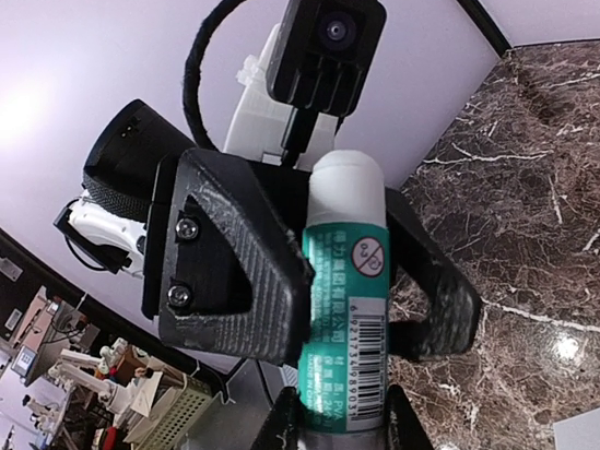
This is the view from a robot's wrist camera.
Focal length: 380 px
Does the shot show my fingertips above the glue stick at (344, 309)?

no

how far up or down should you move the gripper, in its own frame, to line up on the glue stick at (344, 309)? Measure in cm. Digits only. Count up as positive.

3.0

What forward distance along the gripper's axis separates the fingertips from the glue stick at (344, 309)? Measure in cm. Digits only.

0.5

